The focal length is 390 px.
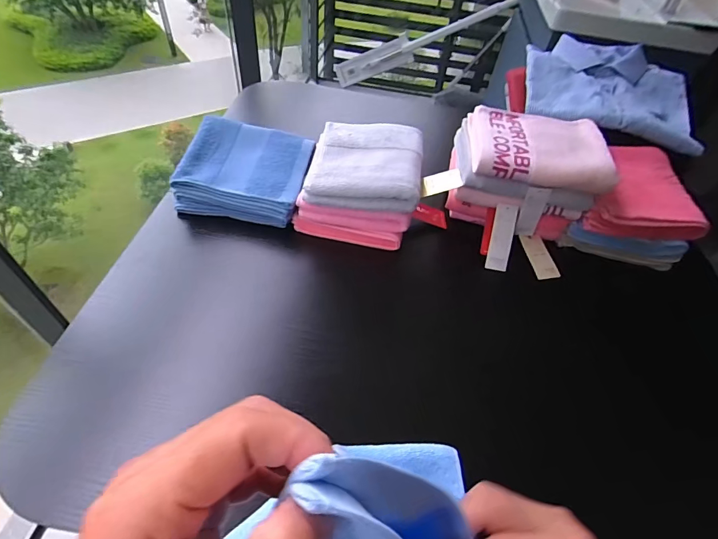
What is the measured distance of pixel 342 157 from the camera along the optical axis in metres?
0.604

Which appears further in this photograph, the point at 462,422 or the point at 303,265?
the point at 303,265

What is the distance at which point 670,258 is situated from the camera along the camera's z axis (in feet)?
1.953

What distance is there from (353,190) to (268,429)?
1.425 feet

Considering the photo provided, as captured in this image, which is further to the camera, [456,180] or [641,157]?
[641,157]

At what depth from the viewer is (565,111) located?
2.129ft

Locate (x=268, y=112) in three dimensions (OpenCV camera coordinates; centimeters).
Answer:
(-31.9, -55.2, 138.4)

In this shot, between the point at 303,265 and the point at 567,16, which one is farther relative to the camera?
the point at 567,16

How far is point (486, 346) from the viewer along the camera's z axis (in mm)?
760

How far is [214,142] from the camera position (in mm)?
621

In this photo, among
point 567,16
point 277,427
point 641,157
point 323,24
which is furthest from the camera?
point 323,24

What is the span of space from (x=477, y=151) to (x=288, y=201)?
274 mm

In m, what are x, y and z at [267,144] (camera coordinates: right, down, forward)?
(-0.147, -0.201, 0.633)

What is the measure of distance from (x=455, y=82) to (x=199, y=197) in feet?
6.253

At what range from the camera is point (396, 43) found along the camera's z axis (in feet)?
6.358

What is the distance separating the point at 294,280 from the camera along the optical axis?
845 millimetres

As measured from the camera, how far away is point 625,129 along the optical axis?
0.640 metres

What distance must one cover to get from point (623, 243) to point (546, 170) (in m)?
0.251

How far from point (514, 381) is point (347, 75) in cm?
190.0

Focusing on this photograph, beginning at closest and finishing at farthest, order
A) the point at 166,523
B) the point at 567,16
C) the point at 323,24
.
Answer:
the point at 166,523, the point at 567,16, the point at 323,24

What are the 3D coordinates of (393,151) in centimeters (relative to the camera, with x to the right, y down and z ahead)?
(5.2, -17.9, 59.7)

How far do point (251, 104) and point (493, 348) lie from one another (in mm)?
1120

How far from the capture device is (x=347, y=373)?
82.9 cm
